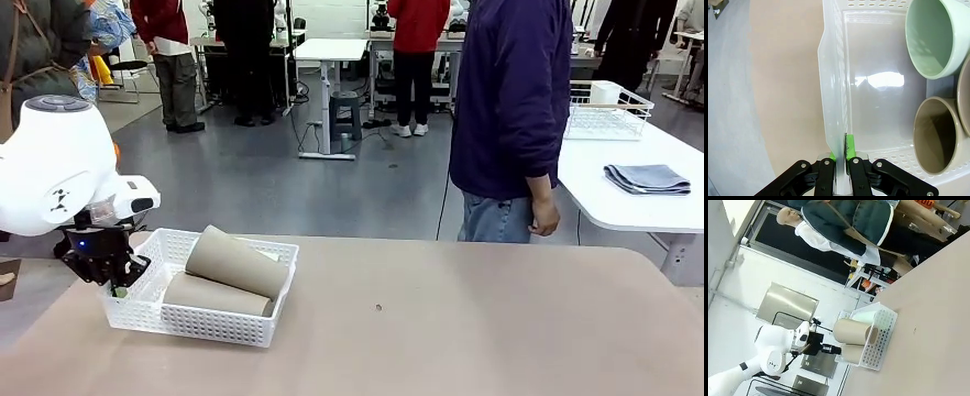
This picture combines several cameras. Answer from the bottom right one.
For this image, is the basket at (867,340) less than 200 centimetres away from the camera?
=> yep
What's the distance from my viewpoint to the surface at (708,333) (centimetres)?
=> 420.2
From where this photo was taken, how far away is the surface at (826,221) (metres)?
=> 2.176
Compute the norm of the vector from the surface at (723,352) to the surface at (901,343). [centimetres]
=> 390.8
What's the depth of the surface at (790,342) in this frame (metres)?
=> 1.063
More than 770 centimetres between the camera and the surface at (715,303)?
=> nope
